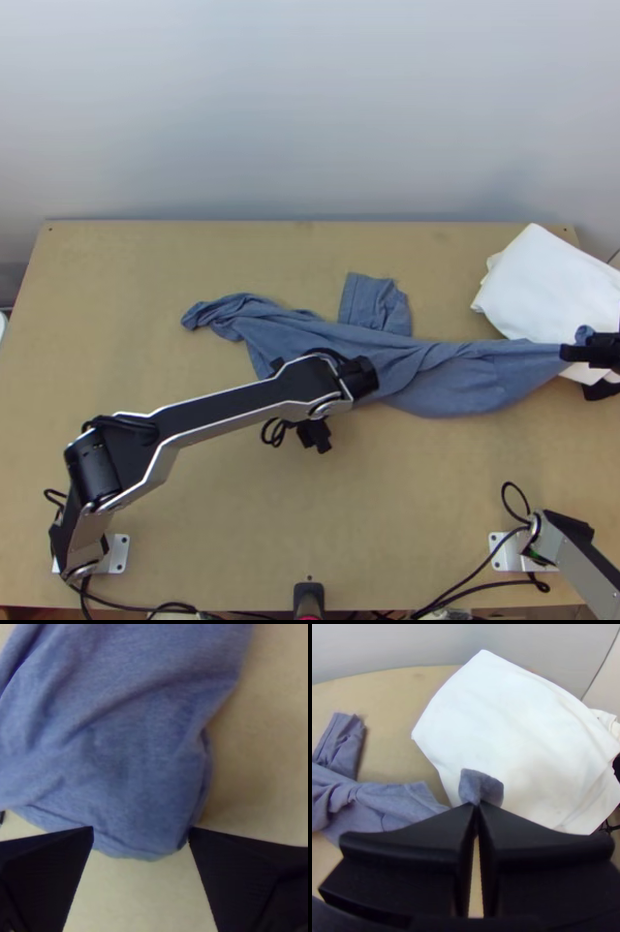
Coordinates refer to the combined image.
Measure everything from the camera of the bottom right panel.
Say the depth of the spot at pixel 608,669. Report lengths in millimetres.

Relative to the camera, the spot at pixel 608,669 sits at a depth of 480 mm.

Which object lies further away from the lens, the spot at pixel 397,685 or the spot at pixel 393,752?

Depth comparison of the spot at pixel 397,685 and the spot at pixel 393,752: the farther is the spot at pixel 397,685.

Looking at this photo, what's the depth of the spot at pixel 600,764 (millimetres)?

The spot at pixel 600,764 lies at roughly 169 mm from the camera.

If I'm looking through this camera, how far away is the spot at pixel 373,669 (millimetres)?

In camera coordinates, the spot at pixel 373,669 has a depth of 486 mm.

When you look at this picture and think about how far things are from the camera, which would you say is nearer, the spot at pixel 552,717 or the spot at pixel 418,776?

Between the spot at pixel 552,717 and the spot at pixel 418,776, the one closer to the camera is the spot at pixel 552,717.

